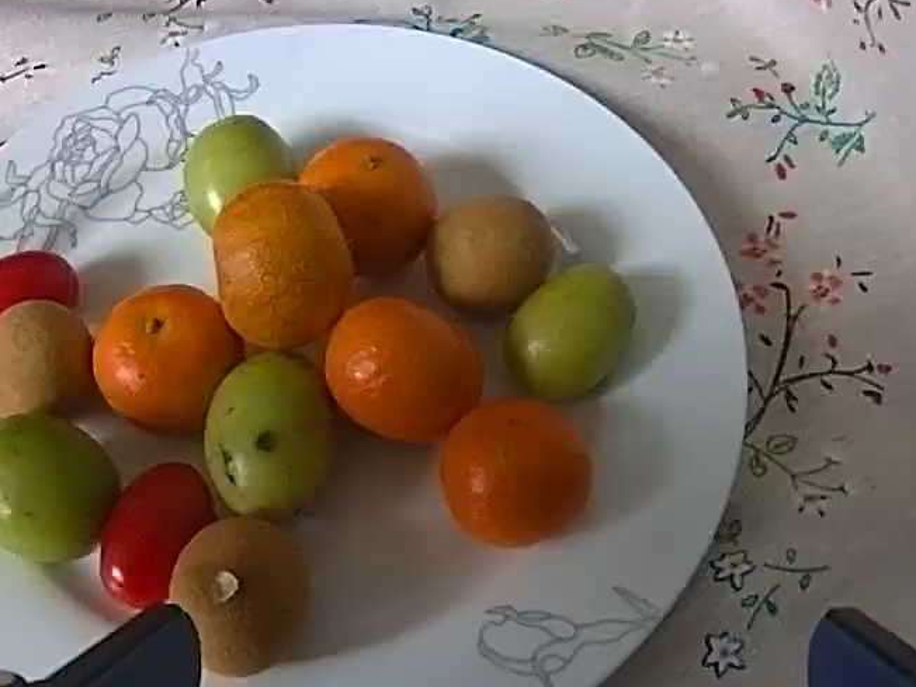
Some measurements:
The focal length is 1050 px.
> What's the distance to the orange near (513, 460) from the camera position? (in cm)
19.7 cm
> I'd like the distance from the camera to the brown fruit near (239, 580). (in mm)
181 mm
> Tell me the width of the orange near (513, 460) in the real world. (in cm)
2.9 cm
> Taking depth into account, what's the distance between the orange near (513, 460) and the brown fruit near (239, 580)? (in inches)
2.2 in
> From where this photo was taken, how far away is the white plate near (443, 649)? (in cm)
19.5 cm
